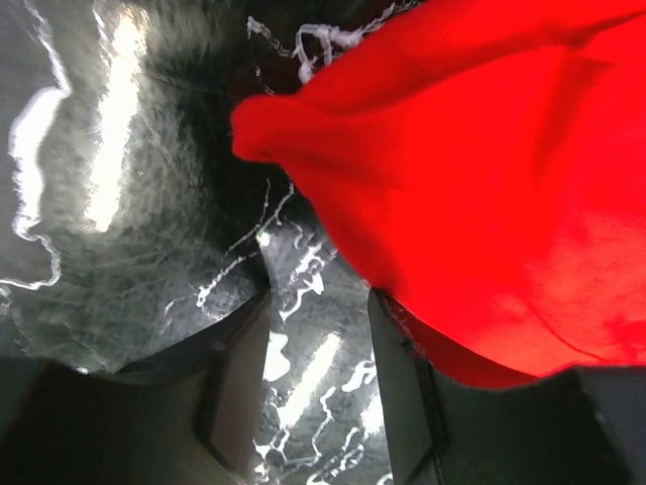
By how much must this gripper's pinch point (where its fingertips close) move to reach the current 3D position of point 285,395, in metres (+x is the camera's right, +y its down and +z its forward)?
(-0.017, 0.053, 0.041)

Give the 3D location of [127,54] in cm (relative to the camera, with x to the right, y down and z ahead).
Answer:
(-5.0, -4.8, 9.8)

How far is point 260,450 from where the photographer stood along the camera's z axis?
21.4cm

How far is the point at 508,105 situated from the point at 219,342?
108mm

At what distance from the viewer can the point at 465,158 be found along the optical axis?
128mm

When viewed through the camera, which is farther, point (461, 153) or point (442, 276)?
point (442, 276)

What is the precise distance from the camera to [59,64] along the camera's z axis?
0.315 ft

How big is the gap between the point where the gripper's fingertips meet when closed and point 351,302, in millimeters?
20

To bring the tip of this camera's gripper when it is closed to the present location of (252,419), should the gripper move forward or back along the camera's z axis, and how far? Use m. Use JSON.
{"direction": "back", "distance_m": 0.031}

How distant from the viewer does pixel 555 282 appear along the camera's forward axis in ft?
0.539

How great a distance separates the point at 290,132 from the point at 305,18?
2.9 centimetres

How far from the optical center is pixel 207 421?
2.81 inches

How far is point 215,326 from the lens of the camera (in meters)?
0.101

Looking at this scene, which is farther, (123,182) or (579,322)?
(579,322)

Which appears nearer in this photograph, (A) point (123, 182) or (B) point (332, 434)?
(A) point (123, 182)

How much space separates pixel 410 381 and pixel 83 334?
123 millimetres

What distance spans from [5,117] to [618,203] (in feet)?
0.645

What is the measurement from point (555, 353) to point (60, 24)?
0.747 feet

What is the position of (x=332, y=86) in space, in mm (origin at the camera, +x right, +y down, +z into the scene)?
(2, -45, 110)

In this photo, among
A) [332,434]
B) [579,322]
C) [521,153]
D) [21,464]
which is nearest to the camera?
[21,464]

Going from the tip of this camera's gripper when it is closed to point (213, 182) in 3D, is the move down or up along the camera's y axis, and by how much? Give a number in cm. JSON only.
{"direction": "up", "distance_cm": 3.9}

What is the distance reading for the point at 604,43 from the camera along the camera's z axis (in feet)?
0.370

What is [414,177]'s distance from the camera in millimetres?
129

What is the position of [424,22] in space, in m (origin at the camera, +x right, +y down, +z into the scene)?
(0.027, -0.060, 0.104)

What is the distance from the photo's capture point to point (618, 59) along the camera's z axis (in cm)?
11.5

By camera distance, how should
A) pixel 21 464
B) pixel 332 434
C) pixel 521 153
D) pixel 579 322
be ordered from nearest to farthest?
pixel 21 464, pixel 521 153, pixel 579 322, pixel 332 434

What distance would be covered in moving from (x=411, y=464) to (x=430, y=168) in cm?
8.6
